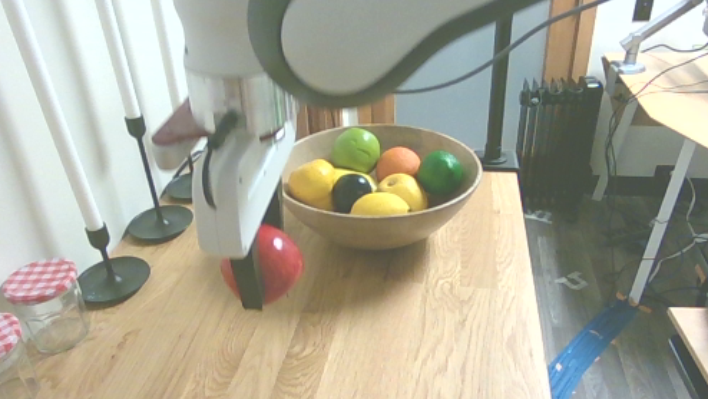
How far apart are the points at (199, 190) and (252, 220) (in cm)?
5.7
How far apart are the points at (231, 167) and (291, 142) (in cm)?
17.2
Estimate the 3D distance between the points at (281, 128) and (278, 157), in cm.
5.4
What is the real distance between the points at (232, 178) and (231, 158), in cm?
1.6
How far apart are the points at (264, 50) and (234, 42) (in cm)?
8.4
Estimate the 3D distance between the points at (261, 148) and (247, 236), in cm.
7.4
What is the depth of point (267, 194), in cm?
48.3
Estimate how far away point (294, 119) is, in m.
0.565
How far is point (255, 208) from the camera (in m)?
0.450
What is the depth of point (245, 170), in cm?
41.6
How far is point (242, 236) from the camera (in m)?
0.420
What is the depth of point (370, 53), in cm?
30.5
